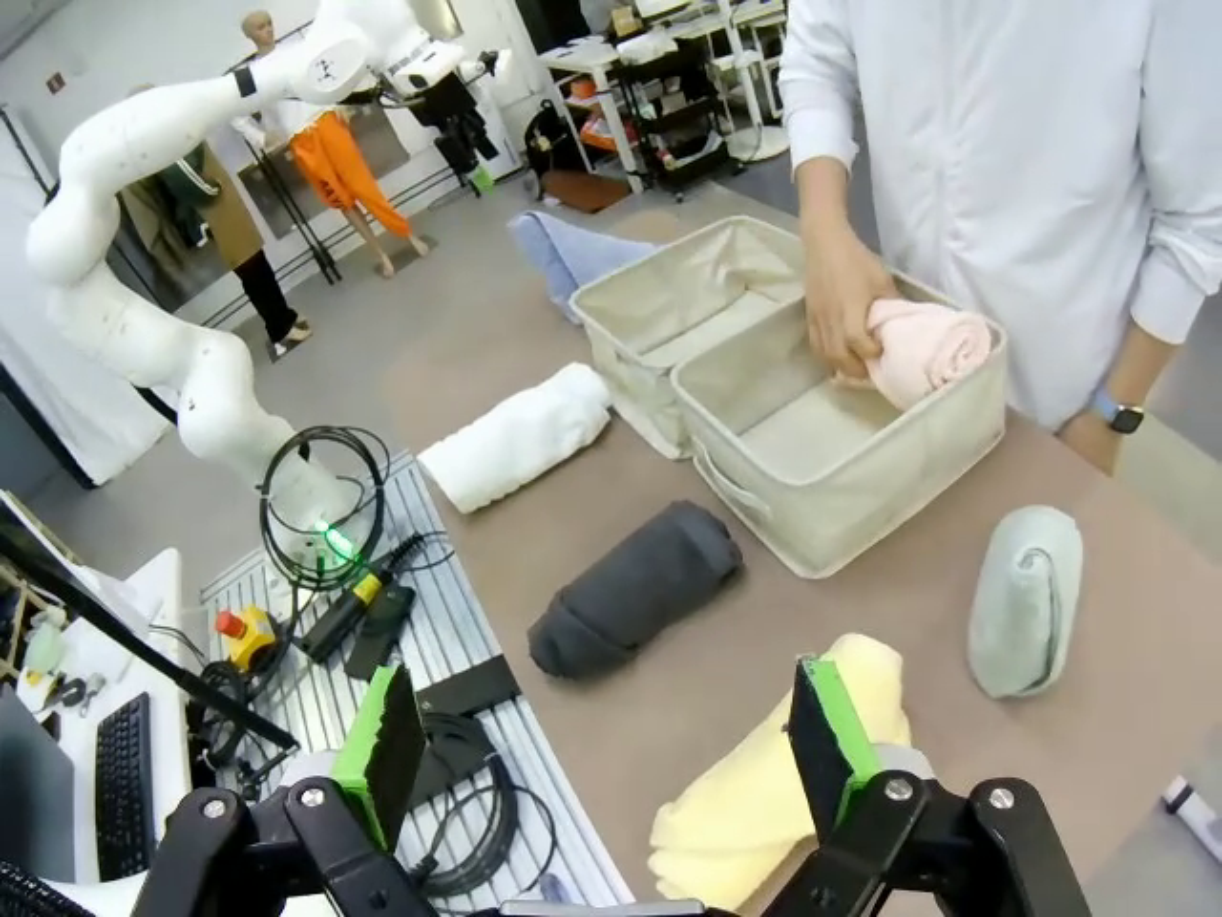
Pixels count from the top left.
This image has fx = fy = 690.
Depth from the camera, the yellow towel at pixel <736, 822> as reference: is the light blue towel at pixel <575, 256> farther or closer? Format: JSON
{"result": "farther"}
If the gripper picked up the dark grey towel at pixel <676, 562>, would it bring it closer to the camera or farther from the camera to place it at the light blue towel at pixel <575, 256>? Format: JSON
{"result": "farther"}
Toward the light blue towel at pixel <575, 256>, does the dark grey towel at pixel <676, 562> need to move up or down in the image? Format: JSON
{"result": "up"}
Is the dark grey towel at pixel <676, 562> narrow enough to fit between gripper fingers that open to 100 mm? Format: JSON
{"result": true}
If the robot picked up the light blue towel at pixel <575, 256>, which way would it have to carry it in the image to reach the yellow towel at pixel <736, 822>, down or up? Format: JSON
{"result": "down"}
